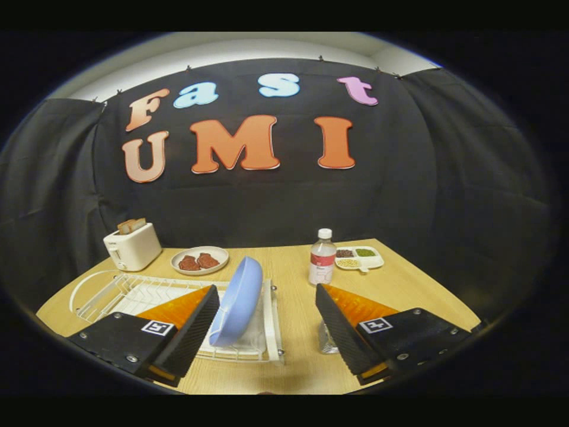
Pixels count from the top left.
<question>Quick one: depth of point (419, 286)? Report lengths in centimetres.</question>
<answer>41.5</answer>
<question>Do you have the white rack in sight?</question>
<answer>yes</answer>
